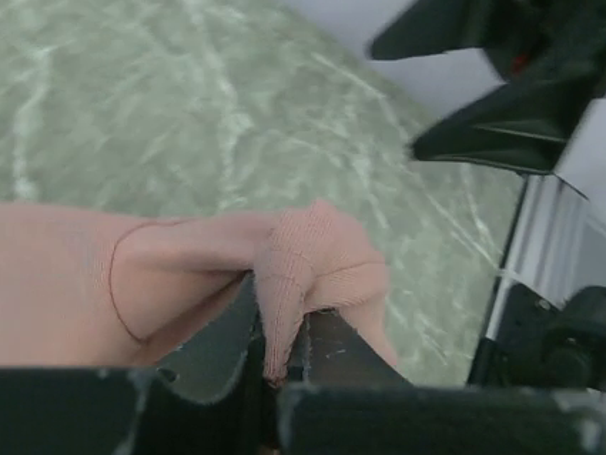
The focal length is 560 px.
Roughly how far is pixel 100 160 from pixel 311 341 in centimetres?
44.6

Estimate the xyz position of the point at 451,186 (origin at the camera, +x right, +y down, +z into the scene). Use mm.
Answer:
(173, -49, 648)

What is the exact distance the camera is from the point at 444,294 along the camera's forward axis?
0.581 m

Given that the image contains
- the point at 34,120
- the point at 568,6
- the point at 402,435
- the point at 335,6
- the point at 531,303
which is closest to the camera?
the point at 402,435

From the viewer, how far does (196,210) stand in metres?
0.510

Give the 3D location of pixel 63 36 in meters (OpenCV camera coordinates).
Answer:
(-0.228, -0.182, 0.528)

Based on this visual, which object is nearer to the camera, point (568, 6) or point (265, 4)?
point (568, 6)

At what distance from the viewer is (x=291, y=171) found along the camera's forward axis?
568 mm

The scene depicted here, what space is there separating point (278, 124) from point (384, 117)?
140 mm

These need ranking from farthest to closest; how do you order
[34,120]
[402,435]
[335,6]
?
1. [335,6]
2. [34,120]
3. [402,435]

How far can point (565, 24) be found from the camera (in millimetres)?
277

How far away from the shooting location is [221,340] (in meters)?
0.092

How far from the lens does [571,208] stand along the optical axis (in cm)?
71.4

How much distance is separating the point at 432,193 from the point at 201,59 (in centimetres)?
29.3

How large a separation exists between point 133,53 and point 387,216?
1.006 ft

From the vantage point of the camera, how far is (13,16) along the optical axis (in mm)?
515

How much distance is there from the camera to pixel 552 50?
0.257 metres

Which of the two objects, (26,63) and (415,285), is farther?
(415,285)

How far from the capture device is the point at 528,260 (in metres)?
0.646

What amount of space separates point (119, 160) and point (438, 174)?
1.163 ft

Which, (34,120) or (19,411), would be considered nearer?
(19,411)

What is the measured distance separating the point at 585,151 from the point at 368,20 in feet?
1.031

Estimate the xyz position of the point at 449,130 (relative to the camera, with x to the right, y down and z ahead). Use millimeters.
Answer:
(75, -49, 280)
